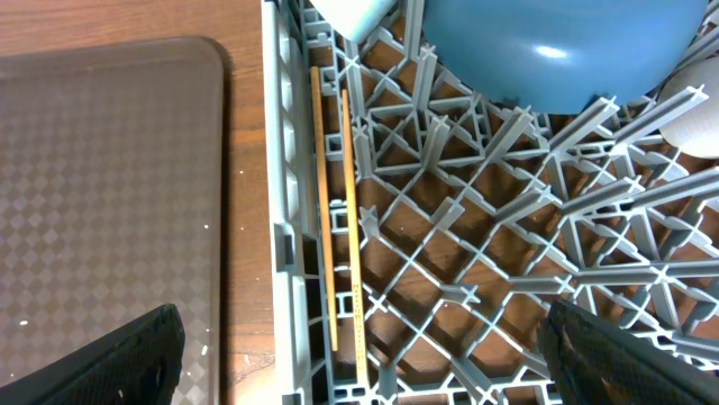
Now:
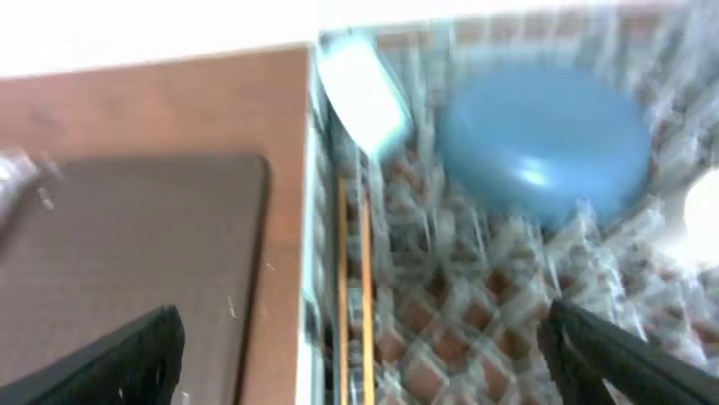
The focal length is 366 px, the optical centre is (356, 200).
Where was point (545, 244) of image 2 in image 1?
[553, 133]
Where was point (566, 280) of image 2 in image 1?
[572, 171]
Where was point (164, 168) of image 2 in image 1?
[97, 62]
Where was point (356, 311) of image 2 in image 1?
[339, 216]
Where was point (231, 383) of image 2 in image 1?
[214, 299]
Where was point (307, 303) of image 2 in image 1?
[276, 225]
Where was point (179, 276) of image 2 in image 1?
[139, 192]
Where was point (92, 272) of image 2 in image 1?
[41, 194]
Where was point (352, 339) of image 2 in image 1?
[336, 249]
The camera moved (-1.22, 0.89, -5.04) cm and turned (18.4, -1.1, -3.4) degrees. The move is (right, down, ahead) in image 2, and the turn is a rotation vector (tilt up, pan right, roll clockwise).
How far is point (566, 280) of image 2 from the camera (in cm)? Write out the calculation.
Match in image 1: (572, 171)
Lens distortion: small
Corrected for the turn = (572, 171) rotated by (-18.4, 1.1, 3.4) degrees = (587, 305)
Disparity in y = 305 - 280 = 25 px
Pixels from centre = 305 - 200 = 105 px
Depth = (focal length × move down - pixels from centre × move ahead) / disparity = (366 × 0.89 - 105 × (-5.04)) / 25 = (325.74 - (-529.2)) / 25 = 854.94 / 25 = 34.2 cm
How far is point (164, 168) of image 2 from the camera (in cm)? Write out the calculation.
Match in image 1: (97, 62)
Lens distortion: small
Corrected for the turn = (97, 62) rotated by (-18.4, 1.1, 3.4) degrees = (129, 173)
Disparity in x = 129 - 164 = -35 px
Pixels from centre = 129 - 356 = -227 px
Depth = (focal length × move right - pixels from centre × move ahead) / disparity = (366 × (-1.22) - (-227) × (-5.04)) / (-35) = (-446.52 - 1144.08) / (-35) = -1590.6 / (-35) = 45.4 cm
